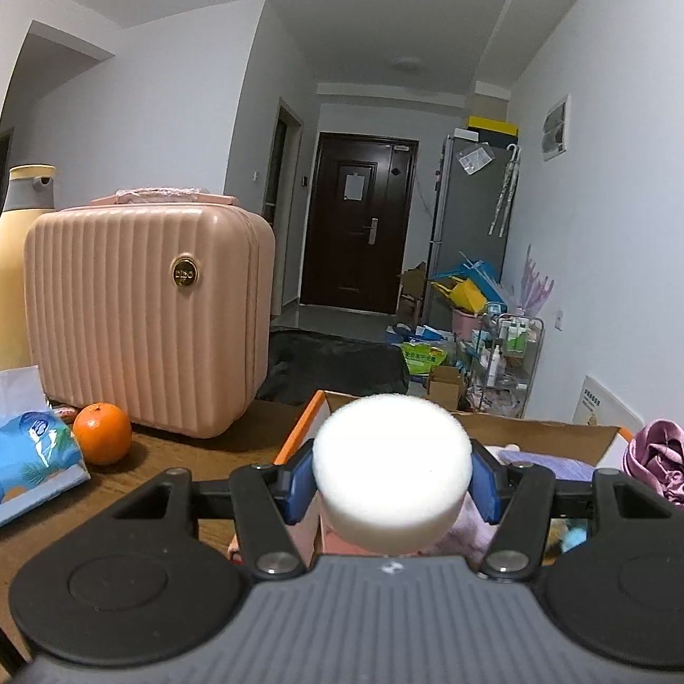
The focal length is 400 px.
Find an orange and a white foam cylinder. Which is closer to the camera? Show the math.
Orange: at (102, 428), depth ≈ 28.4 cm
White foam cylinder: at (391, 456), depth ≈ 11.9 cm
Depths: 11.9 < 28.4
Closer: white foam cylinder
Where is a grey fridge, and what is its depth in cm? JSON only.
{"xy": [464, 207], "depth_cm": 275.2}
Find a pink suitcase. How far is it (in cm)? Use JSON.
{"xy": [149, 302], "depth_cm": 31.7}
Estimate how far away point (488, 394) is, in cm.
205.3
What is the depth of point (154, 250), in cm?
30.3
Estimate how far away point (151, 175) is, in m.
2.226
